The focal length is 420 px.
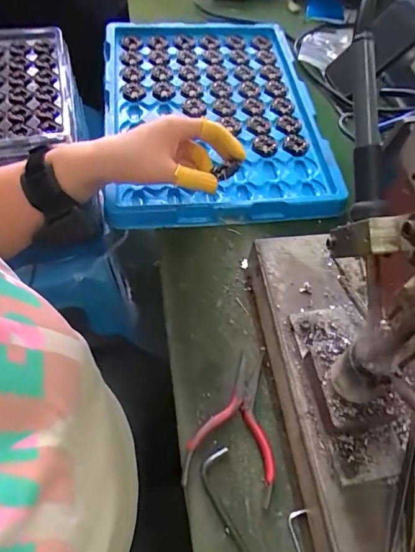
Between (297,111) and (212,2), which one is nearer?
(297,111)

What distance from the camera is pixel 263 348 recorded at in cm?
39.3

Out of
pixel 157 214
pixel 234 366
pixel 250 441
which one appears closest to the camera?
pixel 250 441

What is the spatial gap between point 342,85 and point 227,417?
518 millimetres

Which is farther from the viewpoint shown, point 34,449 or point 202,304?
point 202,304

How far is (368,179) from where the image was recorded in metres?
0.30

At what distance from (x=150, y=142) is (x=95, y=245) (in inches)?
16.81

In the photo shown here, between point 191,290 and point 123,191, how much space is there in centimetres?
15.0

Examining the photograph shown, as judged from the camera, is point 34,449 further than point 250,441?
No

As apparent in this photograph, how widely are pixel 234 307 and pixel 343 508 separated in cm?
19.3

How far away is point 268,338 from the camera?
0.37m

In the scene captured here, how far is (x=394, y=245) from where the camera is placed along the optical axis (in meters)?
0.23

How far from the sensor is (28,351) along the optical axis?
291 millimetres

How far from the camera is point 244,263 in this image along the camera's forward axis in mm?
444

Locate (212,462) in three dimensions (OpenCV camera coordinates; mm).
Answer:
(4, 149, 335)

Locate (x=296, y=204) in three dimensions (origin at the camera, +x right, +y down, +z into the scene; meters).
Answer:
(0.100, -0.080, 0.473)

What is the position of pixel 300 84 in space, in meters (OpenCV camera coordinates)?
(0.136, -0.280, 0.614)

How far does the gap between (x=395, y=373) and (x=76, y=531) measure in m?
0.23

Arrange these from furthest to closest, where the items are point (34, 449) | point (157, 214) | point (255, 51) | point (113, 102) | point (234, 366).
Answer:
point (255, 51) → point (113, 102) → point (157, 214) → point (234, 366) → point (34, 449)

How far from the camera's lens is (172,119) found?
16.33 inches

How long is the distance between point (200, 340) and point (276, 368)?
75 millimetres

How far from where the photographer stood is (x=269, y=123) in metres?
0.56

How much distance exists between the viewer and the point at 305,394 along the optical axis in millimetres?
321
